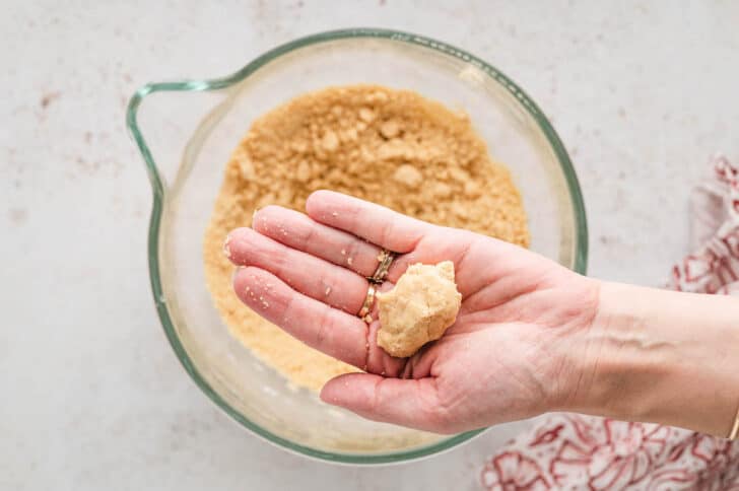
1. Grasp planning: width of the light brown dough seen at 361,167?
16.1 cm
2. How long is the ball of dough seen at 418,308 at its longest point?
5.0 cm
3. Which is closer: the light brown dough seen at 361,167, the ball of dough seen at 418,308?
the ball of dough
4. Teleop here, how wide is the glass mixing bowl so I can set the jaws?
23.3 cm
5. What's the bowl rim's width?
21.7 cm
